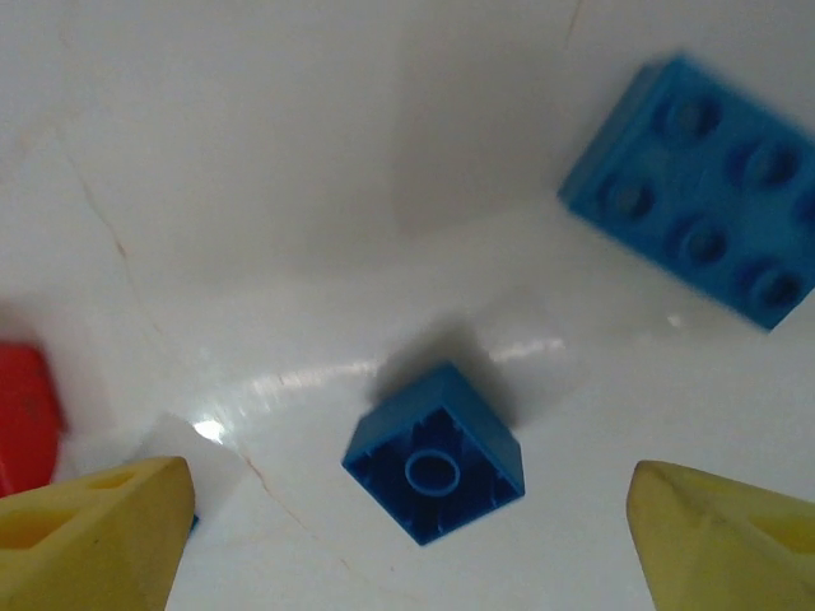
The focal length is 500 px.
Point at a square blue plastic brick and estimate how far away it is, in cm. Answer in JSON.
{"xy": [437, 458], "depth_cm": 12.4}
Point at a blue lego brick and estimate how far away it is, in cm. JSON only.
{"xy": [692, 175], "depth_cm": 8.8}
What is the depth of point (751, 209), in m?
0.088
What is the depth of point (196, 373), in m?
0.145
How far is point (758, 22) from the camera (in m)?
0.094
